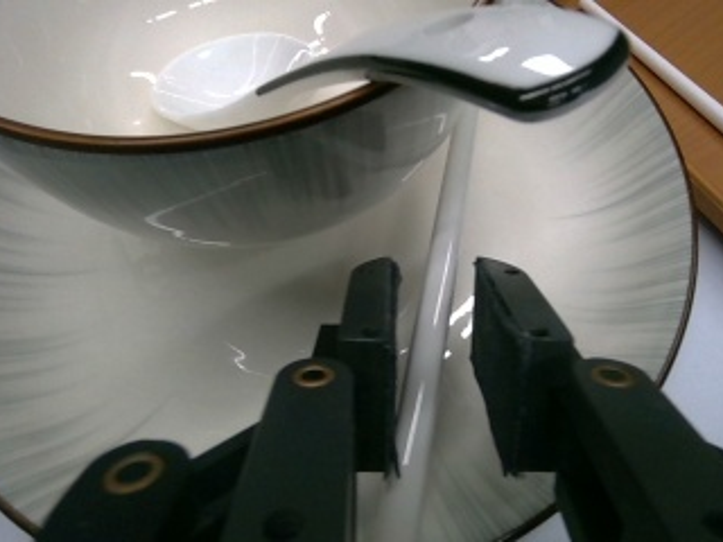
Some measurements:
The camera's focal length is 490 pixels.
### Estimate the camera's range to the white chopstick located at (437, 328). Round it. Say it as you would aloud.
Eight centimetres

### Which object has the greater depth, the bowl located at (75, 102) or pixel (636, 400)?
The bowl located at (75, 102)

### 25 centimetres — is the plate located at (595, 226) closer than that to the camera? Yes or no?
Yes

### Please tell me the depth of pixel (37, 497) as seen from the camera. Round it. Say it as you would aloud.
Nine centimetres

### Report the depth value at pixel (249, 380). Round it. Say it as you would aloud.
Twelve centimetres

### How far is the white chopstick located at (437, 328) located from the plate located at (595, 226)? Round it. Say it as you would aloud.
Seven centimetres

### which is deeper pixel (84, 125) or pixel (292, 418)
Pixel (84, 125)

